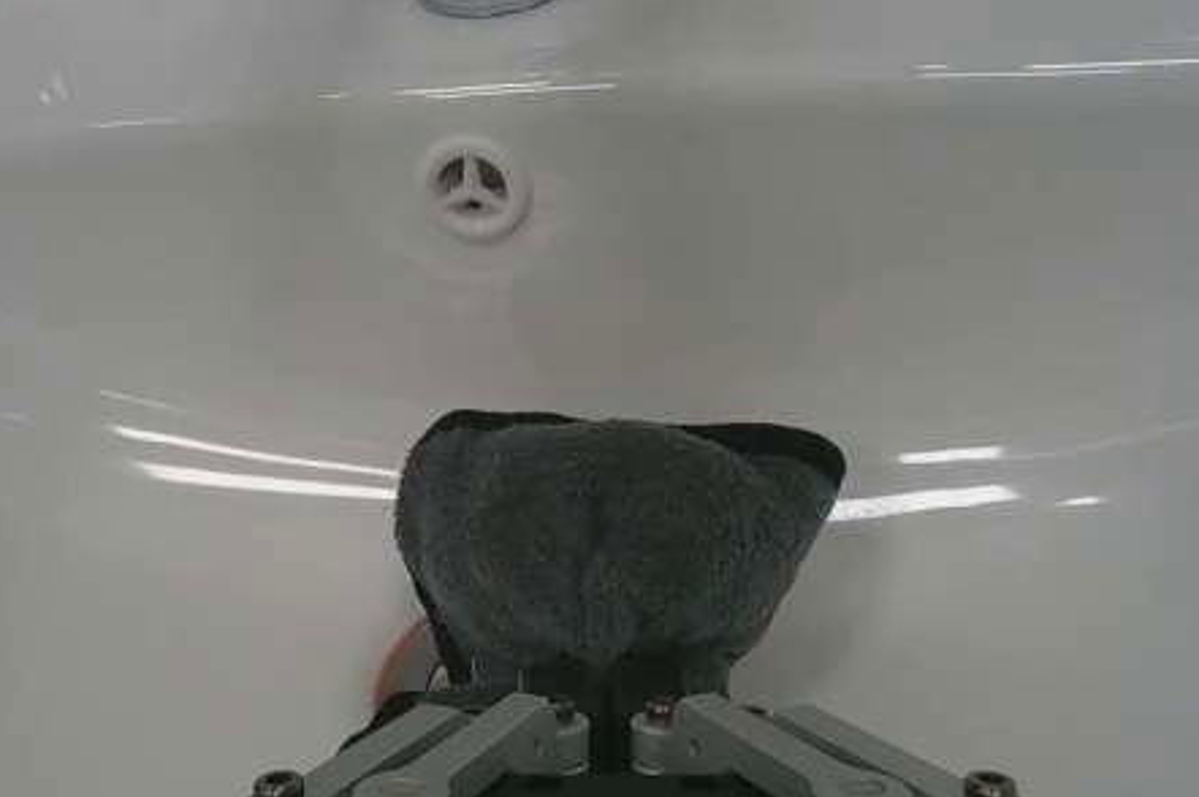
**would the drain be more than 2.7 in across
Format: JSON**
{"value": false}

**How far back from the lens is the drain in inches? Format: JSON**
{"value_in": 10.4}

